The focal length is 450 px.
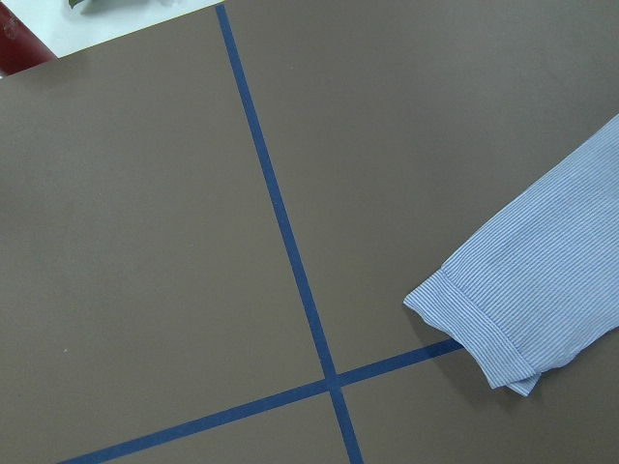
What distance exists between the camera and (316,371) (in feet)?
1.21

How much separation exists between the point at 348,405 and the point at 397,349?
0.06 m

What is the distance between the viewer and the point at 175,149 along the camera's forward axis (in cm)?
43.4

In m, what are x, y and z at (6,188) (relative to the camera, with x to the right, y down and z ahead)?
(-0.299, -0.046, 0.442)

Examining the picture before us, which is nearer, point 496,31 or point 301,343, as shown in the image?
point 301,343

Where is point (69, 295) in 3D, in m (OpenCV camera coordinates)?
(-0.218, 0.055, 0.407)

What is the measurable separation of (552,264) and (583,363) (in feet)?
0.26

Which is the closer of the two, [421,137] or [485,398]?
[485,398]

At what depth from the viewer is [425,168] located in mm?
404

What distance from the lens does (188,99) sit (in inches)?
17.60

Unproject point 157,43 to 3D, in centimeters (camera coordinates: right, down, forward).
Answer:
(-15.9, -19.9, 46.8)

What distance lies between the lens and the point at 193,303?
1.292 feet

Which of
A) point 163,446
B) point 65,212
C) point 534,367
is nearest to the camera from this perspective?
point 534,367

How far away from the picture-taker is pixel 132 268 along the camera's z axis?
40.7 centimetres

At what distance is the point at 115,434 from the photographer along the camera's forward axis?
0.37 metres

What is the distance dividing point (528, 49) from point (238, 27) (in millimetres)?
285

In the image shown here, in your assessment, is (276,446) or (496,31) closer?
(276,446)

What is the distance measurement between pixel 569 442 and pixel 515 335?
8.8 centimetres

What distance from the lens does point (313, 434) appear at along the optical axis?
14.07 inches

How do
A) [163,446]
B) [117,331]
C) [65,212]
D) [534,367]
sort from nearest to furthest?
[534,367]
[163,446]
[117,331]
[65,212]

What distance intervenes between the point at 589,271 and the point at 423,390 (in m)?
0.17

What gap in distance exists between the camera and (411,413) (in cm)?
35.5

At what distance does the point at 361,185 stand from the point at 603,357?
23.8 cm
